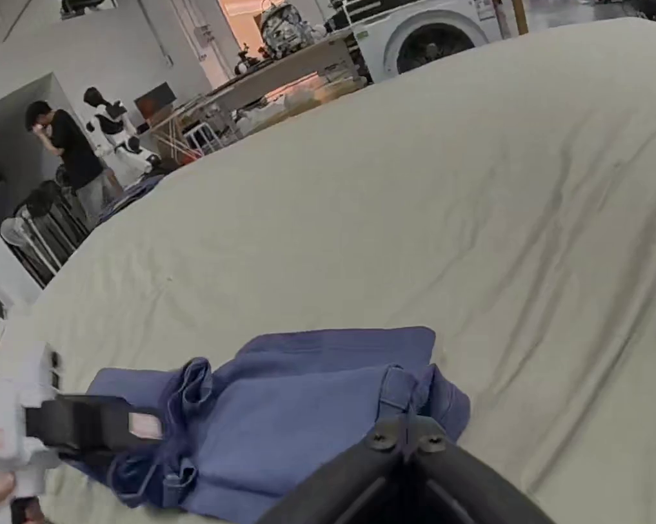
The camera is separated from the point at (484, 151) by 41 centimeters.
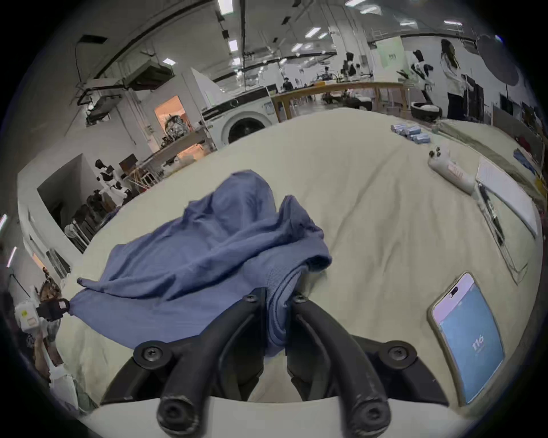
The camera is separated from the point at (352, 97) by 285 centimeters.
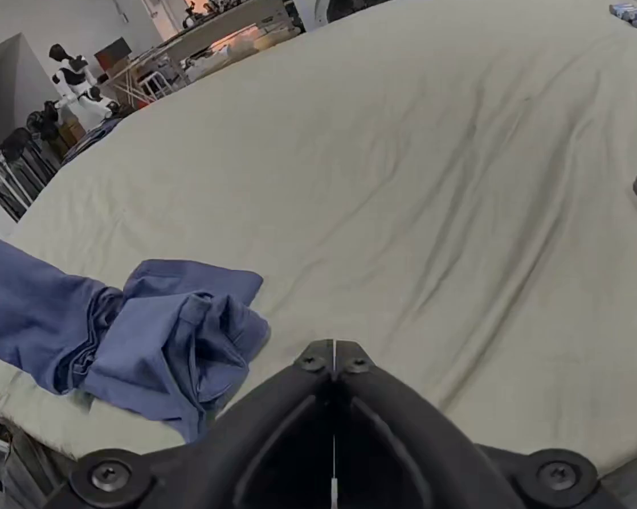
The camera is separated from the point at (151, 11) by 431 centimeters.
